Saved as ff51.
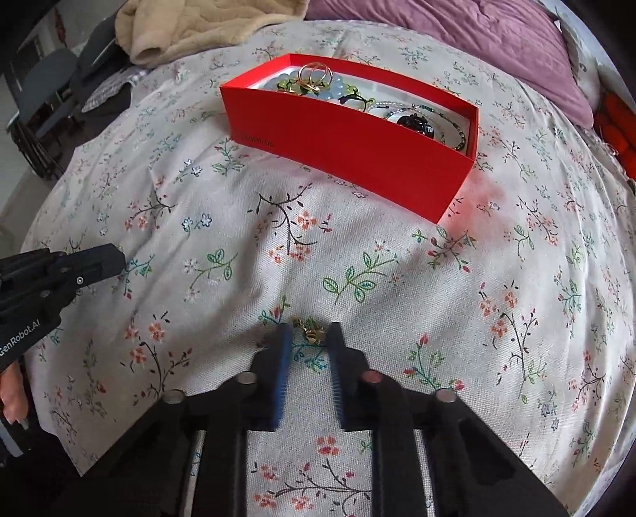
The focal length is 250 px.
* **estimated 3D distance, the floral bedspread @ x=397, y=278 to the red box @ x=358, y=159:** 3 inches.
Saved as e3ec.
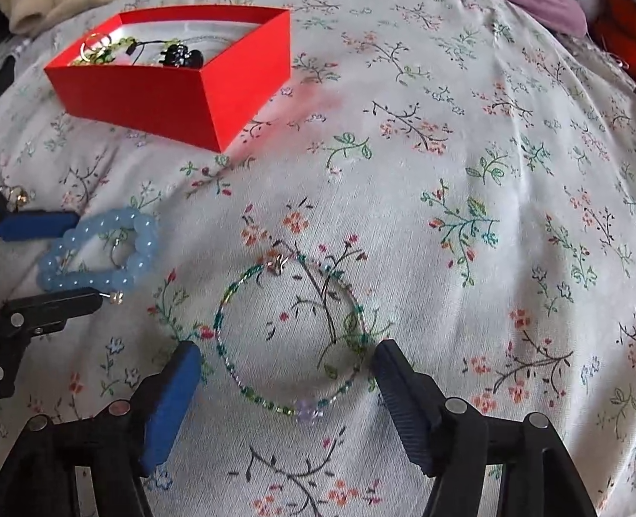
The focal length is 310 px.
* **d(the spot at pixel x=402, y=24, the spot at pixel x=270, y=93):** 7 inches.
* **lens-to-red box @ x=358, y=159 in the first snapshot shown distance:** 5 inches.
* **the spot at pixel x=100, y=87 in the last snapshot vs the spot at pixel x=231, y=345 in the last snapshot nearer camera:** The spot at pixel x=231, y=345 in the last snapshot.
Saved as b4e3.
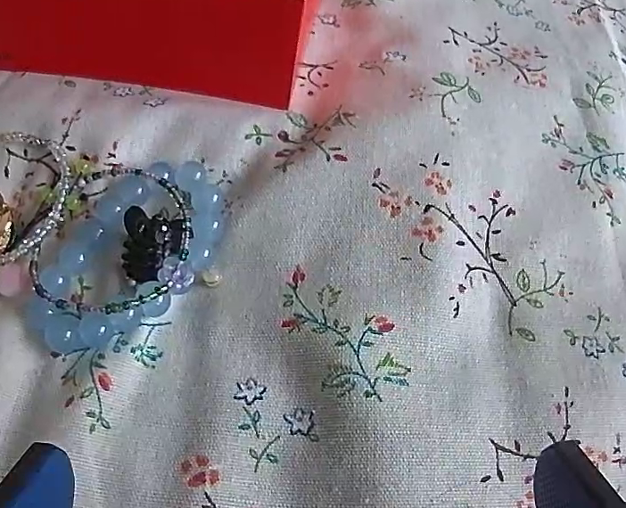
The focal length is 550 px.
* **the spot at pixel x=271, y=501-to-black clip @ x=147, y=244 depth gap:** 1 inch.
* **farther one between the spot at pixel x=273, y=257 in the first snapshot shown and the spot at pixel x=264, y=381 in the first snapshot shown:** The spot at pixel x=273, y=257 in the first snapshot shown.
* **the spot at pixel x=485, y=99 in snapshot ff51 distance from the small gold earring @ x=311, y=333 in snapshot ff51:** 14 inches.
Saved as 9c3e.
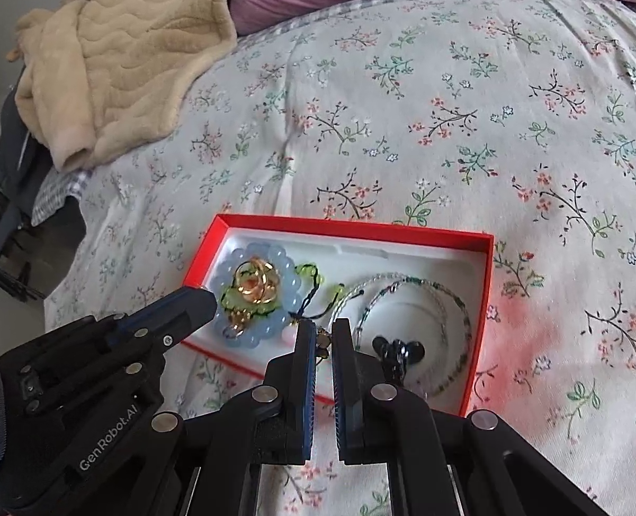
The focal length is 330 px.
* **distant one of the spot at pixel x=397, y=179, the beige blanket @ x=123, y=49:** The beige blanket @ x=123, y=49.
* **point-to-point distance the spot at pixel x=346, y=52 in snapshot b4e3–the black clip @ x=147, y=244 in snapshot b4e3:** 5 inches.
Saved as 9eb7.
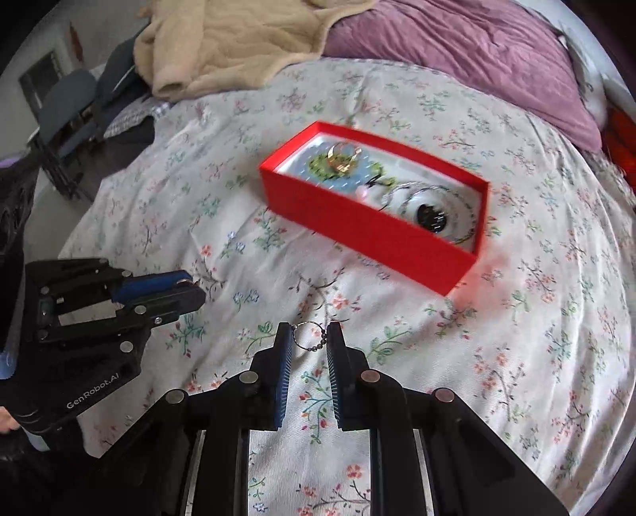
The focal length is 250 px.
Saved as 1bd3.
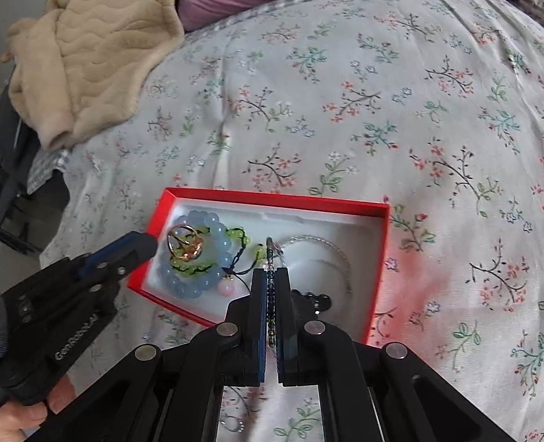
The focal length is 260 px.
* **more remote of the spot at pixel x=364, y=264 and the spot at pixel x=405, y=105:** The spot at pixel x=405, y=105.
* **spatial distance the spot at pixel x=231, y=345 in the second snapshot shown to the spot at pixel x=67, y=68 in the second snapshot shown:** 9 inches.
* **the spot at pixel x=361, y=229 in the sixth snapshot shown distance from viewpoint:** 6 inches.
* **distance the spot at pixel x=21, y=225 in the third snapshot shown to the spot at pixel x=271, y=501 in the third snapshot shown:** 5 inches.
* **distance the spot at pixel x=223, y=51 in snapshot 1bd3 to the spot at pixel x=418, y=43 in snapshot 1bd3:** 10 inches.
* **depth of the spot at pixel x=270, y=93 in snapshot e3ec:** 7 inches.
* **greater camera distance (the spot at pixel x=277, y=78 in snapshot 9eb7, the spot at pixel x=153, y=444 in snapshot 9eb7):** The spot at pixel x=277, y=78 in snapshot 9eb7.
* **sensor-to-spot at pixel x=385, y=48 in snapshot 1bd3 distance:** 9 inches.
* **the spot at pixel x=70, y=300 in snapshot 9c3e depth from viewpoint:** 16 inches.
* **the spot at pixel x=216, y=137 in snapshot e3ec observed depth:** 6 inches.
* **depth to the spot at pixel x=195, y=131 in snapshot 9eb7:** 15 inches.
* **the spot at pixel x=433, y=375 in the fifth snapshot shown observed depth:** 6 inches.
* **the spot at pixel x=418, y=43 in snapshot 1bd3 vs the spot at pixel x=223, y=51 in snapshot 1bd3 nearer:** The spot at pixel x=418, y=43 in snapshot 1bd3.
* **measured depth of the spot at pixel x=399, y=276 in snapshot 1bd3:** 7 inches.
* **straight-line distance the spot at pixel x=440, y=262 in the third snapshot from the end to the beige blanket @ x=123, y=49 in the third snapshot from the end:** 29 inches.
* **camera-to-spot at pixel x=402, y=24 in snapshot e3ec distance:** 9 inches.
